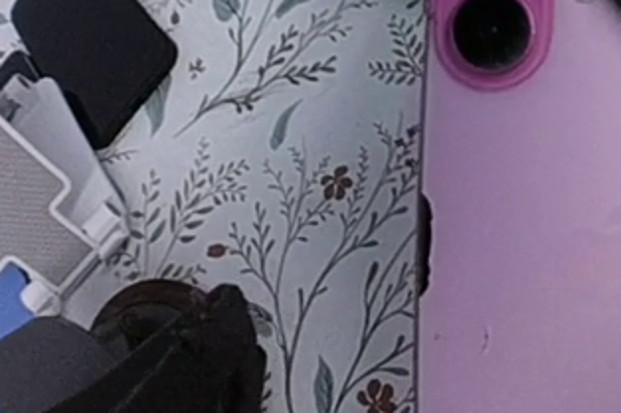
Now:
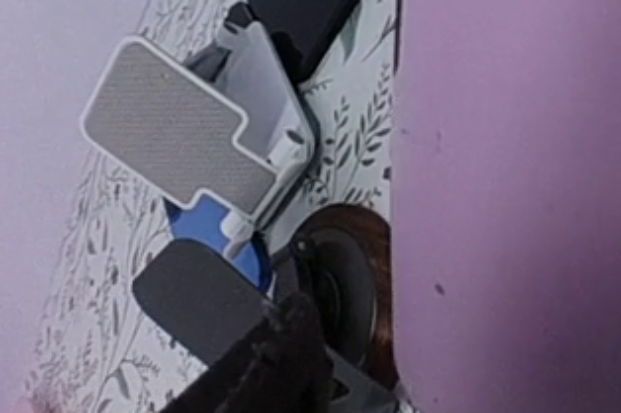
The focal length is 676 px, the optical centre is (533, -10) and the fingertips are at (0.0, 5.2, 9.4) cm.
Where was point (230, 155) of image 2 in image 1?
[45, 222]
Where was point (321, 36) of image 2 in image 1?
[125, 105]
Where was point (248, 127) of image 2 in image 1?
[68, 195]
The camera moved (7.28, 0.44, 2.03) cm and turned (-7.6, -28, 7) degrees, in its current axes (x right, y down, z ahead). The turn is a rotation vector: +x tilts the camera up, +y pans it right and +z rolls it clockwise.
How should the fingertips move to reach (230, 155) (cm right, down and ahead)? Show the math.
Match in image 1: (45, 222)
Lens distortion: too large to triangulate
Depth ~ 27.4 cm
Right of the camera ~ -13.5 cm
Down from the camera ~ 7.3 cm
From the fingertips = (right, down, depth) - fingertips = (-13.5, 7.3, 27.4) - (0.0, 5.2, 9.4) = (-13.5, 2.1, 18.0) cm
Between the fingers? no
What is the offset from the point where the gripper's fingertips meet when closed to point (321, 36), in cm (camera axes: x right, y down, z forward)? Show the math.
Match in image 1: (125, 105)
Lens distortion: too large to triangulate
Depth ~ 33.0 cm
Right of the camera ~ -10.8 cm
Down from the camera ~ 2.3 cm
From the fingertips = (right, down, depth) - fingertips = (-10.8, 2.3, 33.0) - (0.0, 5.2, 9.4) = (-10.8, -2.9, 23.6) cm
Between the fingers? no
